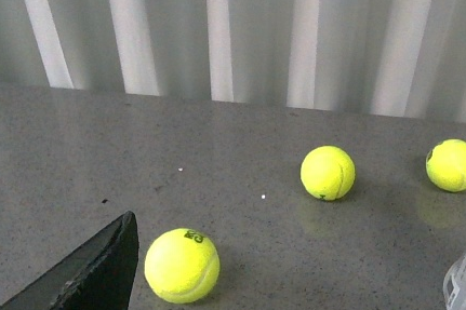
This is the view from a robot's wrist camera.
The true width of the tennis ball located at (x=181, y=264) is 6.4 centimetres.
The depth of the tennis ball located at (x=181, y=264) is 36.9 centimetres.
